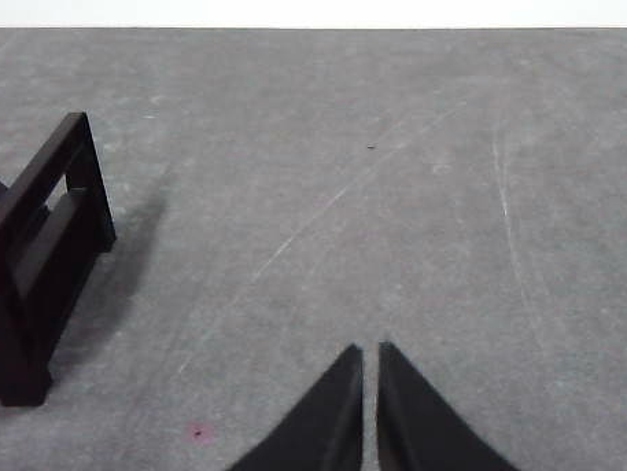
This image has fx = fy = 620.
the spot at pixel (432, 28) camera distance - 693 millimeters
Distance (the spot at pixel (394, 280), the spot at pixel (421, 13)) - 452 millimeters
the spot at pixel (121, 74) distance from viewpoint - 573 millimeters
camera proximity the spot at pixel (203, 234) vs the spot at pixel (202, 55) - the spot at pixel (203, 234)
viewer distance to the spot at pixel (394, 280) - 330 millimeters
